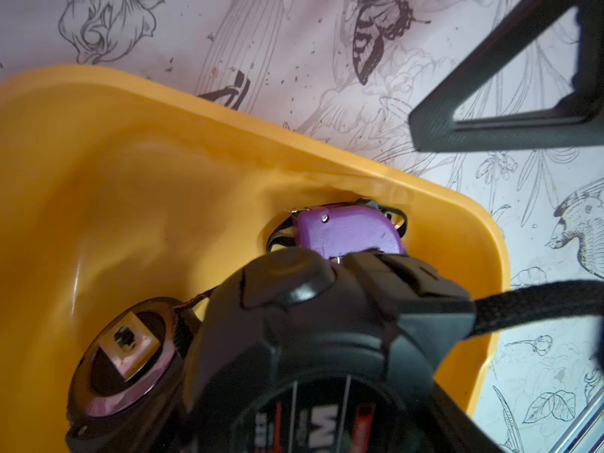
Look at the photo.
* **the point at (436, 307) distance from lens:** 0.066 m.
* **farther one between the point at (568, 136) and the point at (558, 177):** The point at (558, 177).
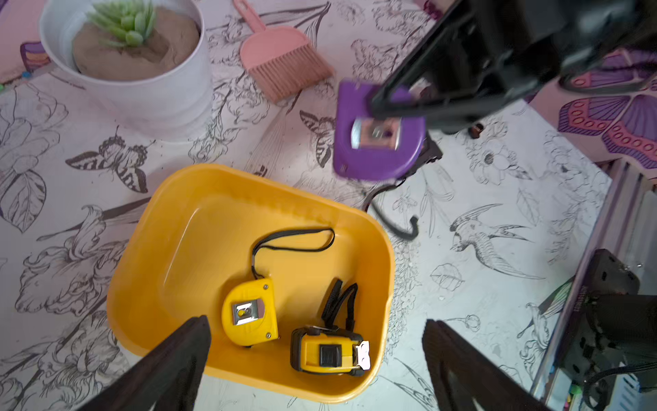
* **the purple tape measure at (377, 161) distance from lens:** 0.167 m.
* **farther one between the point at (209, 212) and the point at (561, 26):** The point at (209, 212).
